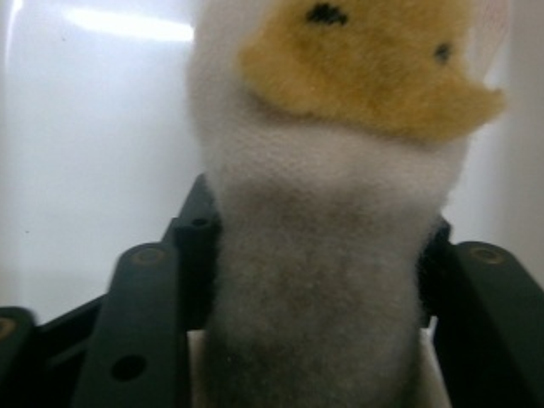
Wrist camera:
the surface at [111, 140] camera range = 12.6 centimeters
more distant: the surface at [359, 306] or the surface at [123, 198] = the surface at [123, 198]
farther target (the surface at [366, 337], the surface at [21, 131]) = the surface at [21, 131]
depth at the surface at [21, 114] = 12.0 centimeters
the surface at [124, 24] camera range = 12.5 centimeters
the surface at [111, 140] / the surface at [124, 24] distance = 4.0 centimeters
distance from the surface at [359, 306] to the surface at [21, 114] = 12.2 centimeters
